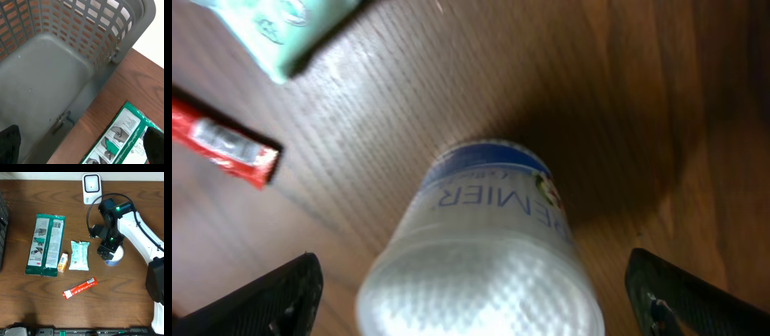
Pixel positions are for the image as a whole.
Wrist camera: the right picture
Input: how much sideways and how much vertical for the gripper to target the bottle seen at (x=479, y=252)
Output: Right by 0.3 centimetres and up by 1.7 centimetres.
